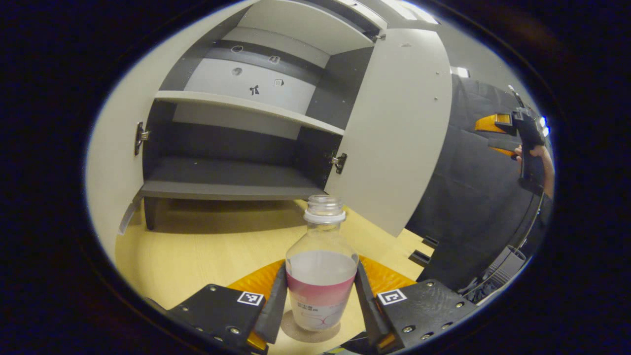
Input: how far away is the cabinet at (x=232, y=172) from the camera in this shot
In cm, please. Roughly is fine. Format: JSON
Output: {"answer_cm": 41}
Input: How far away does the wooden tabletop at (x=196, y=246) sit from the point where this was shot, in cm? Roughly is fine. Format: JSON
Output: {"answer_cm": 24}
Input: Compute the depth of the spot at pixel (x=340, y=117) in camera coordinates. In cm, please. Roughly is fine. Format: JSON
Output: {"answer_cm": 46}
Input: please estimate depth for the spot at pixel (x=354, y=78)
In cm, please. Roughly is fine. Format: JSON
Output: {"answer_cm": 41}
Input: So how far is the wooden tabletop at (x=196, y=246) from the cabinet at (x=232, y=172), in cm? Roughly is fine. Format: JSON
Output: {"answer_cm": 25}
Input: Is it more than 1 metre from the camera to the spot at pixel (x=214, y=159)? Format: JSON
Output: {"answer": false}
